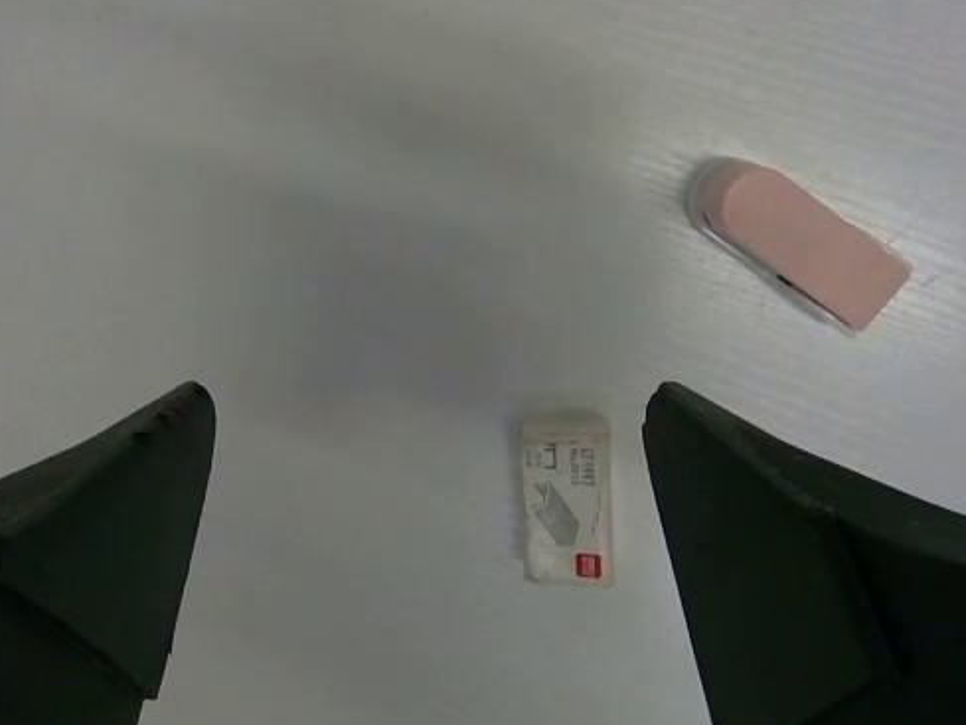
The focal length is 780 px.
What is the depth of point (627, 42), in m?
0.25
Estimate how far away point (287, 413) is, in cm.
28.4
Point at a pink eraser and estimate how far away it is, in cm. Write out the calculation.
Position in the image: (795, 241)
Endpoints: (691, 173), (886, 304)
Size in pixels = √((886 − 691)² + (304 − 173)²) = 235 px
Real size ≈ 6.9 cm
Depth = focal length × real size / size in pixels = 780 × 6.9 / 235 = 22.9 cm
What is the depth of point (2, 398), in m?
0.30
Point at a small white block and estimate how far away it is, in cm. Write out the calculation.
Position in the image: (567, 496)
Endpoints: (564, 412), (567, 581)
Size in pixels = √((567 − 564)² + (581 − 412)²) = 169 px
Real size ≈ 5.7 cm
Depth = focal length × real size / size in pixels = 780 × 5.7 / 169 = 26.3 cm
